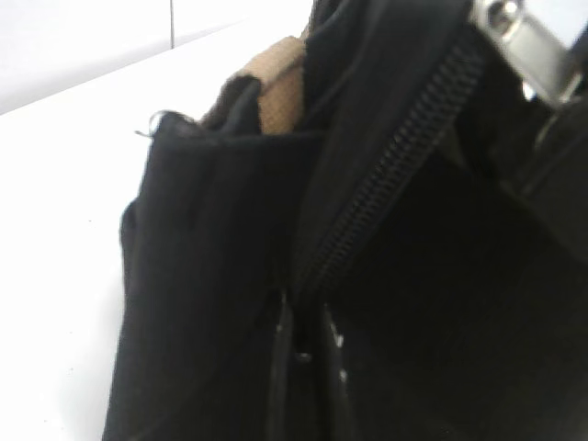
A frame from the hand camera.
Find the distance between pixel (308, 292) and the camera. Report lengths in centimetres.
10.4 cm
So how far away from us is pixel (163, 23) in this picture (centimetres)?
52.2 cm
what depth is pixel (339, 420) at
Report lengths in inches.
2.6 in
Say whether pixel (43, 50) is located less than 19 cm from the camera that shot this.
no
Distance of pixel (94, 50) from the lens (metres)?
0.463 m
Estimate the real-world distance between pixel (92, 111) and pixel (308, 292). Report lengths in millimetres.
333 mm
